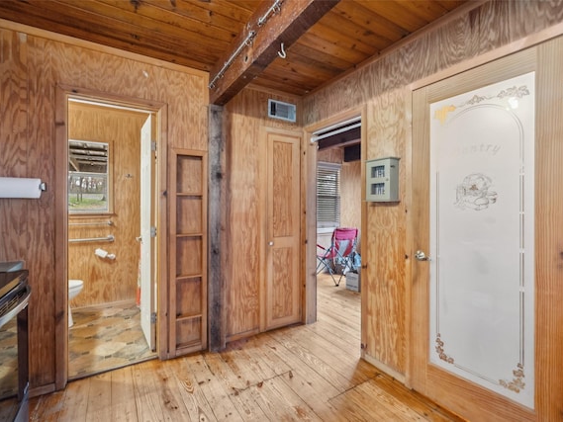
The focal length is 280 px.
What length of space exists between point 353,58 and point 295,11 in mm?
1168

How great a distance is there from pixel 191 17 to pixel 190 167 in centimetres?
116

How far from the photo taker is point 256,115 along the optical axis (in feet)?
9.43

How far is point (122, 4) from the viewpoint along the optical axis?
1737mm

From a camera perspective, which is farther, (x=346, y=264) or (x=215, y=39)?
(x=346, y=264)

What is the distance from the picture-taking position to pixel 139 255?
3.73 meters

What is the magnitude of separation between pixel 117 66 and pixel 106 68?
0.08m

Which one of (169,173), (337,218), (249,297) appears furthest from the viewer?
(337,218)

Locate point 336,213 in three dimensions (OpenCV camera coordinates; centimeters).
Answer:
(114, 6, 569)

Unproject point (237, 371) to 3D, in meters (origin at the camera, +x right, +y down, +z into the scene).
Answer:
(-0.35, 1.30, 2.25)

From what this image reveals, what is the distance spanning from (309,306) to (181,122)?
2.34 meters

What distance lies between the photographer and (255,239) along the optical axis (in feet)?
9.47

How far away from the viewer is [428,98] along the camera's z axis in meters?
1.93

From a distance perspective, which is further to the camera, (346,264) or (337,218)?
(337,218)

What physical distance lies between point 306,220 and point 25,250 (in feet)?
7.88

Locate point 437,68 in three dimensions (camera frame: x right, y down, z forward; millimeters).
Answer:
(1066, -971, 1891)

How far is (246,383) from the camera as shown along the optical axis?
209cm

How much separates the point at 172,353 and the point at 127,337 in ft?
2.21

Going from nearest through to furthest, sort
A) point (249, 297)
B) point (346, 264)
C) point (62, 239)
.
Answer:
point (62, 239), point (249, 297), point (346, 264)

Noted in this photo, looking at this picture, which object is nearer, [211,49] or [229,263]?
[211,49]

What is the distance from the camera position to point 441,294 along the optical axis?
1.87m

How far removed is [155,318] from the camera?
247 centimetres

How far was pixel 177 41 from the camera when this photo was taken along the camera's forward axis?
2109mm
